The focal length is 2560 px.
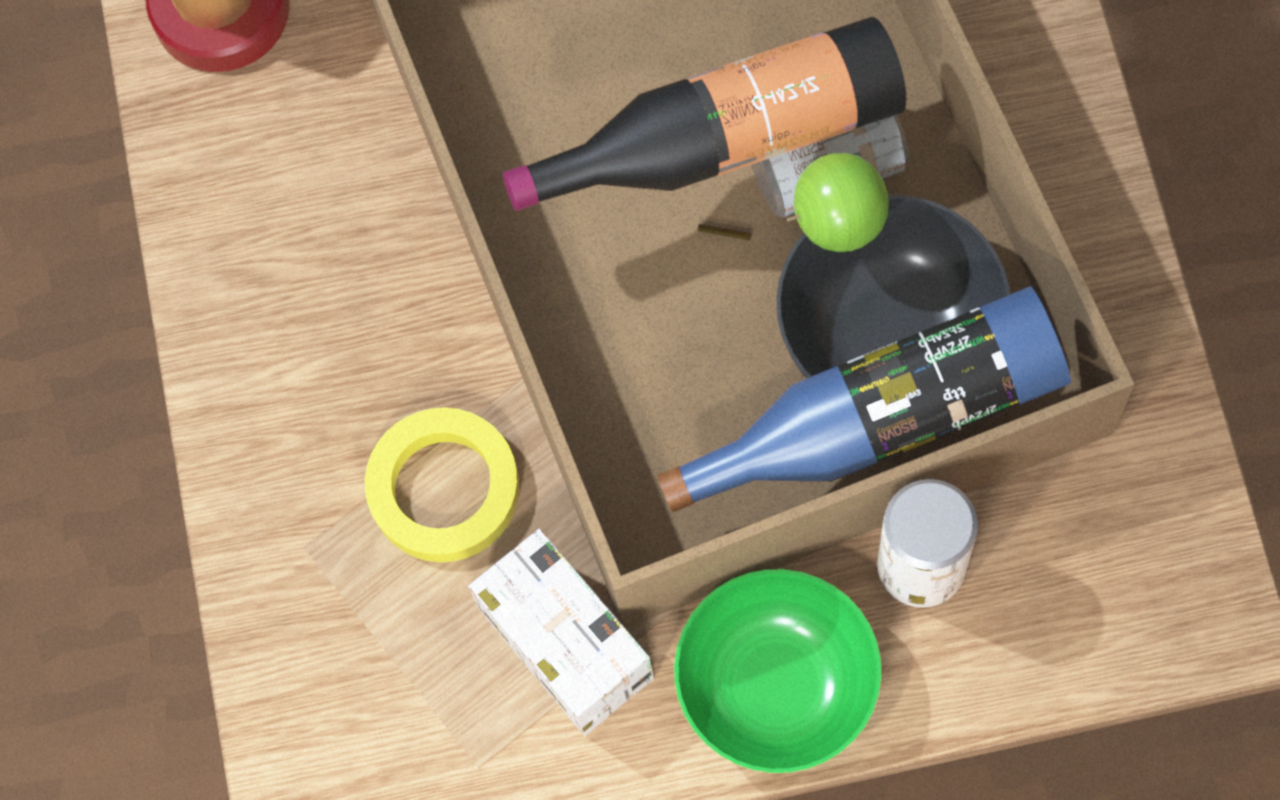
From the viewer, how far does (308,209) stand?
2.04 meters

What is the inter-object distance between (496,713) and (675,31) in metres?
0.57

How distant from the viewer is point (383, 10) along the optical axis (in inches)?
76.92

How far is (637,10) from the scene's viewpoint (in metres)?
2.07

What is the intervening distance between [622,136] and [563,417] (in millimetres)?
232

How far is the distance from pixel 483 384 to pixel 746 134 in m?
0.29

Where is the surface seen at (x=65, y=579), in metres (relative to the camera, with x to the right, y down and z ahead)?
(-0.641, 0.200, 2.859)

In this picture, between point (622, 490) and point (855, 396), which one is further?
point (622, 490)

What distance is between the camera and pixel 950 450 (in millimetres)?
1823

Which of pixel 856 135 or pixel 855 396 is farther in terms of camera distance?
pixel 856 135

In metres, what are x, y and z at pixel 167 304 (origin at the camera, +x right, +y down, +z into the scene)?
(-0.372, -0.075, 2.018)

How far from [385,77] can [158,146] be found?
19.1 cm

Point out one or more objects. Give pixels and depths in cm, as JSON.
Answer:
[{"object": "box", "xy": [562, 632], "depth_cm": 184.1}]

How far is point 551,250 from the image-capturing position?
2012 mm

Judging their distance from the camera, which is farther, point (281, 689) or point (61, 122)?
point (61, 122)

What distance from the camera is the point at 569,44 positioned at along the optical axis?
2067 millimetres

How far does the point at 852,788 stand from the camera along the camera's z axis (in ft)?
9.00

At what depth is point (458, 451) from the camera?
196.7 cm
